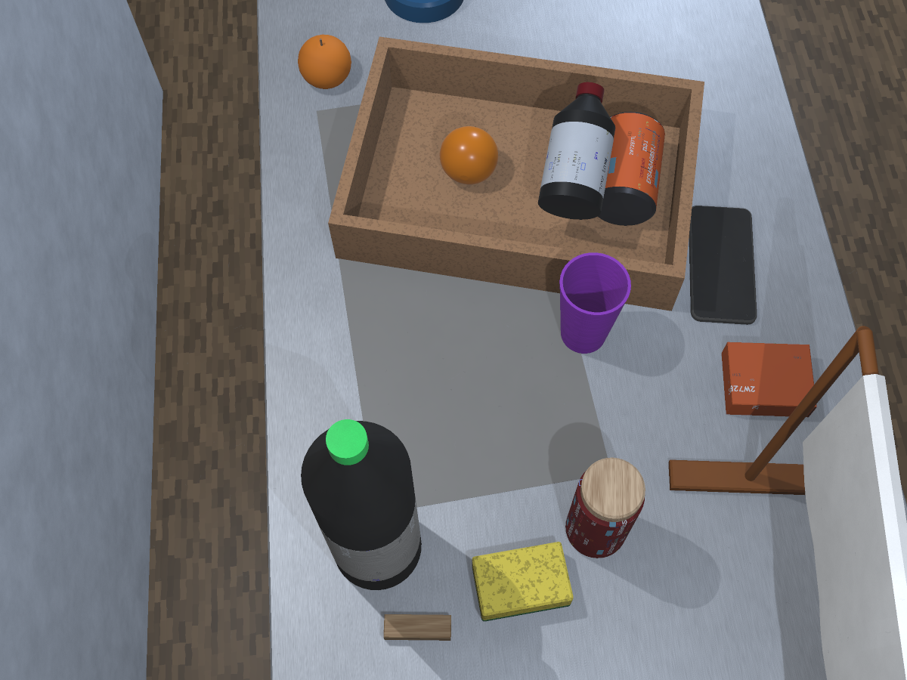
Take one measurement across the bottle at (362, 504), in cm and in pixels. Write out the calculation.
Physical size ≈ 8.5 cm
Edge pixels: (312, 511), (415, 497)
Apparent size = √((415 - 312)² + (511 - 497)²) = 104 px
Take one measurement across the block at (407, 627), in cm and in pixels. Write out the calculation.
Physical size ≈ 6.3 cm
Edge pixels: (384, 627), (450, 627)
Apparent size = 450 - 384 = 66 px
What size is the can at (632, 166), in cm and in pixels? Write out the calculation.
Physical size ≈ 12.6 cm
Edge pixels: (625, 225), (639, 112)
Apparent size = √((639 - 625)² + (225 - 112)²) = 114 px
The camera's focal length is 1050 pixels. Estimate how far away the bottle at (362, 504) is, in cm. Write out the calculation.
Distance from the camera = focal length × physical size / apparent size = 1050 × 8.5 / 104 = 85.8 cm
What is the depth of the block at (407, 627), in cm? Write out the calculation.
Distance from the camera = focal length × physical size / apparent size = 1050 × 6.3 / 66 = 100.2 cm
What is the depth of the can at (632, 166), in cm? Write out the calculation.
Distance from the camera = focal length × physical size / apparent size = 1050 × 12.6 / 114 = 116.1 cm
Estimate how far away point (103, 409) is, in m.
1.544
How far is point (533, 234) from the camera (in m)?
1.193
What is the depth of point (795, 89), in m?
2.125
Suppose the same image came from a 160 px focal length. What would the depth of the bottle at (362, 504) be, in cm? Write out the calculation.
Distance from the camera = focal length × physical size / apparent size = 160 × 8.5 / 104 = 13.1 cm
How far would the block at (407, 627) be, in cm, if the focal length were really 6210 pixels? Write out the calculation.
Distance from the camera = focal length × physical size / apparent size = 6210 × 6.3 / 66 = 592.8 cm
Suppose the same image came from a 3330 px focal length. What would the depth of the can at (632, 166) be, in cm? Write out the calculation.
Distance from the camera = focal length × physical size / apparent size = 3330 × 12.6 / 114 = 368.1 cm
